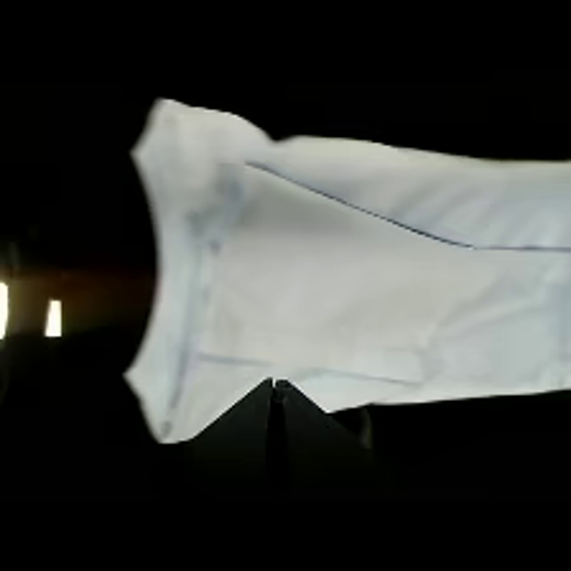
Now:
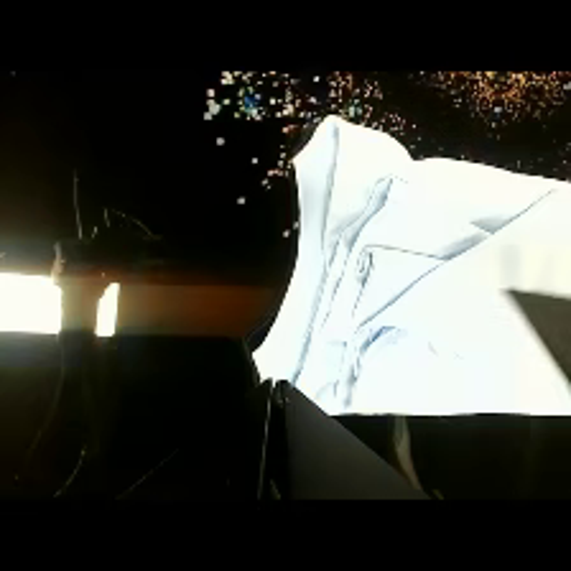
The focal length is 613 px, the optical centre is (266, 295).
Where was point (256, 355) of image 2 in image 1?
[128, 375]
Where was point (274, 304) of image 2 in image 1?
[138, 319]
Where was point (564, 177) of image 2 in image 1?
[449, 148]
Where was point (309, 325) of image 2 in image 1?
[182, 336]
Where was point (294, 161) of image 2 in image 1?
[139, 159]
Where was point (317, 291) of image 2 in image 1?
[189, 302]
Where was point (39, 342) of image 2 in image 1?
out of view
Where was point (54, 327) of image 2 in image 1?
out of view
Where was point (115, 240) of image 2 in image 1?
out of view
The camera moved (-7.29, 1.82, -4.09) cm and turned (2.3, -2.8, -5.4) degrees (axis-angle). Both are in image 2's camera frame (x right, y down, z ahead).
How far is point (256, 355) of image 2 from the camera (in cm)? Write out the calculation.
Same point in image 1: (128, 375)
Lens distortion: small
Without the rotation = (128, 375) rotated by (-2.3, 2.8, 5.4) degrees = (150, 387)
Disparity in x = 150 - 256 = -106 px
Pixels from centre = 150 - 266 = -116 px
Depth = (focal length * move right - pixels from centre * move ahead) / disparity = (613 * (-7.29) - (-116) * (-4.09)) / (-106) = (-4468.77 - 474.44) / (-106) = -4943.21 / (-106) = 46.6 cm
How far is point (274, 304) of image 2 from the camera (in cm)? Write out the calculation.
Same point in image 1: (138, 319)
Lens distortion: small
Without the rotation = (138, 319) rotated by (-2.3, 2.8, 5.4) degrees = (166, 333)
Disparity in x = 166 - 274 = -108 px
Pixels from centre = 166 - 266 = -100 px
Depth = (focal length * move right - pixels from centre * move ahead) / disparity = (613 * (-7.29) - (-100) * (-4.09)) / (-108) = (-4468.77 - 409) / (-108) = -4877.77 / (-108) = 45.2 cm
